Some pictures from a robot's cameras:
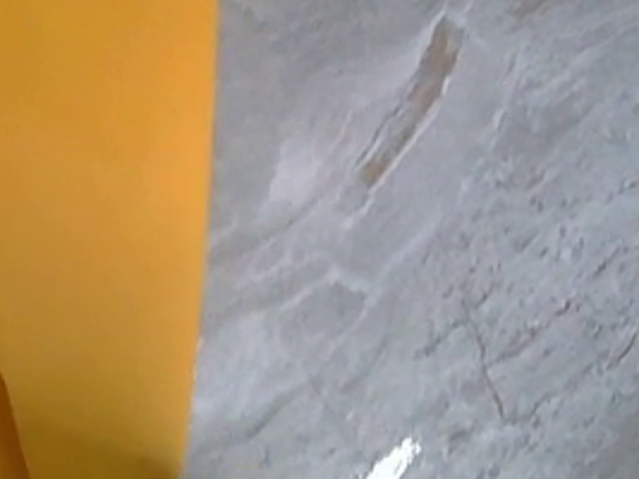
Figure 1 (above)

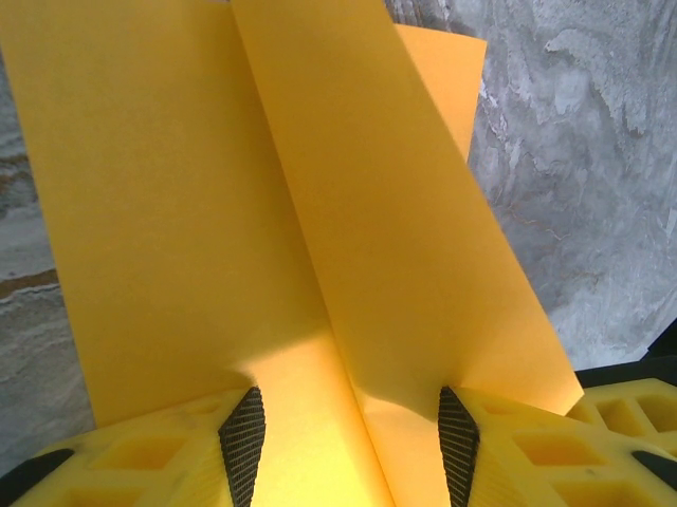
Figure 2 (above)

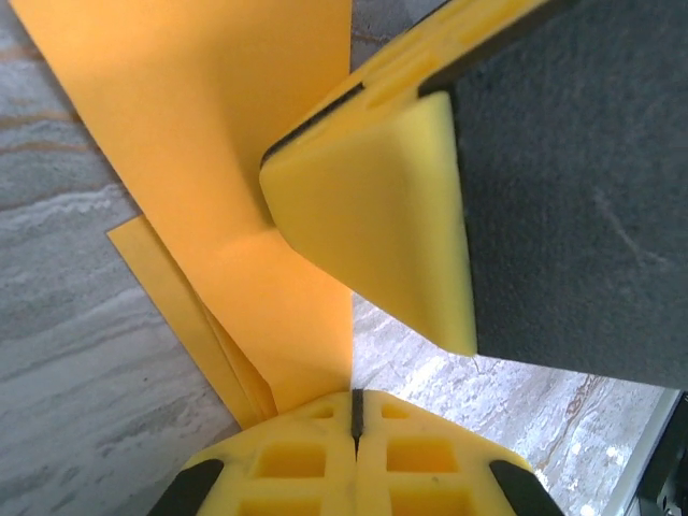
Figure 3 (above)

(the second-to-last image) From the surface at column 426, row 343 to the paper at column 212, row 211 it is 0.052 m.
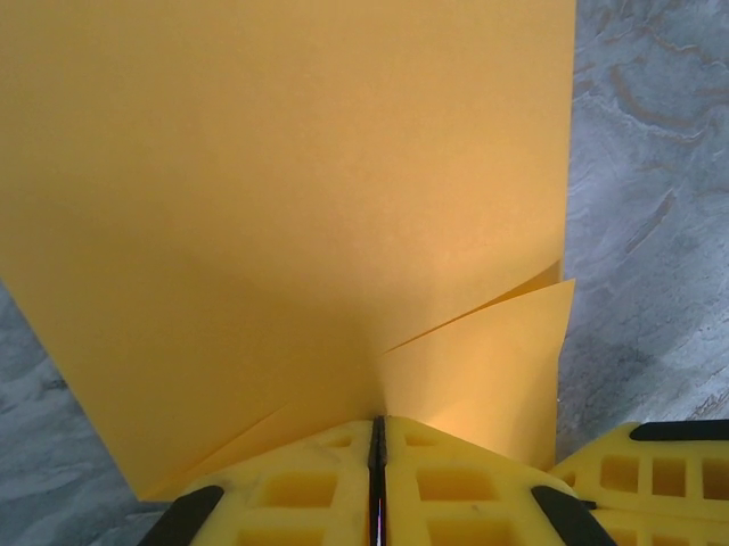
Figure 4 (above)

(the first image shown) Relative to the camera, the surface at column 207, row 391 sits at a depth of 0.098 m.
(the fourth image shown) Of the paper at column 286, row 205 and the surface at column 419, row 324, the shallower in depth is the paper at column 286, row 205.
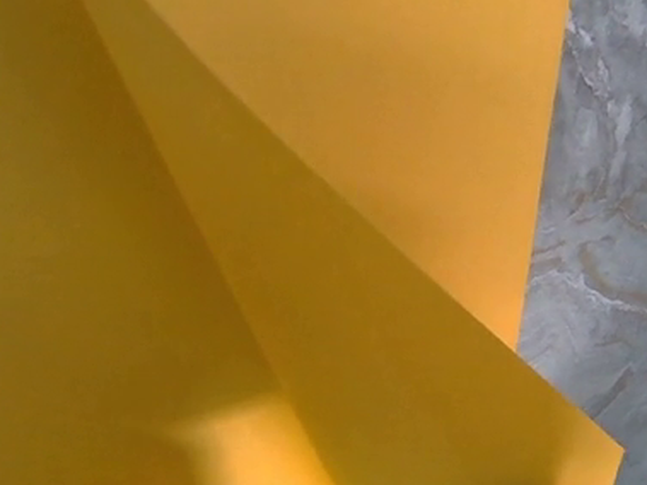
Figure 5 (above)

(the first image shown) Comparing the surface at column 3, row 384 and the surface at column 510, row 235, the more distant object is the surface at column 510, row 235.
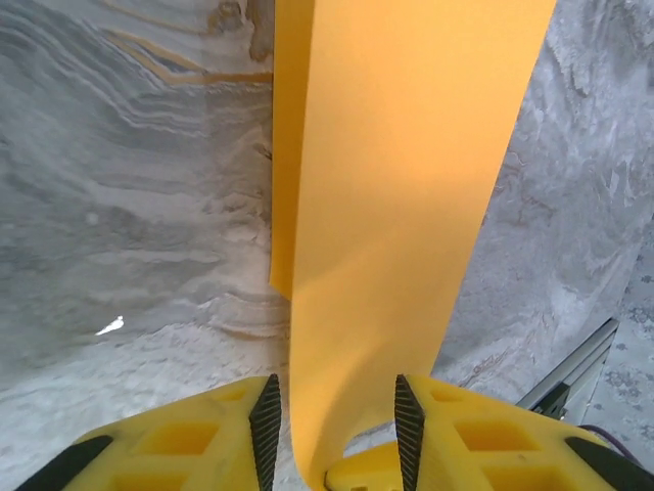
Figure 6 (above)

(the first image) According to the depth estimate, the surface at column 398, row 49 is 0.111 m from the camera.
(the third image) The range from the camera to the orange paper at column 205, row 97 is 0.066 m.
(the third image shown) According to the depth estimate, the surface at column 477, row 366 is 0.126 m from the camera.
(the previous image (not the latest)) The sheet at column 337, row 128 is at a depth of 0.090 m.
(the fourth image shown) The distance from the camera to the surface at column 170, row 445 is 0.070 m.
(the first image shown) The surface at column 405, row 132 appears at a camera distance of 0.114 m.
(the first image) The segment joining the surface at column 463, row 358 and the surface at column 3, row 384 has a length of 0.067 m.
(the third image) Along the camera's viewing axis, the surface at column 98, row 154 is 0.060 m out.
